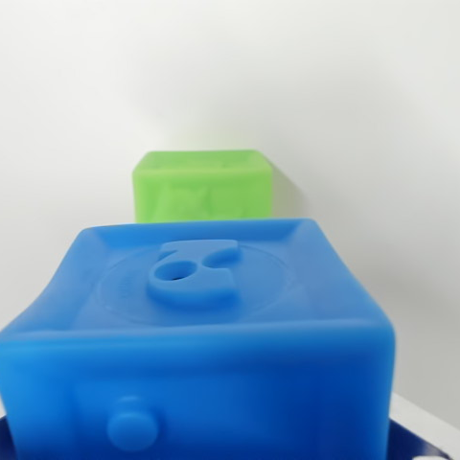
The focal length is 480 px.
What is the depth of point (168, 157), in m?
0.220
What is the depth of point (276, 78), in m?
0.228
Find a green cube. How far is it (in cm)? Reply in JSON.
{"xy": [218, 184], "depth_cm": 19.4}
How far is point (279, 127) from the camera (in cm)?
23.5
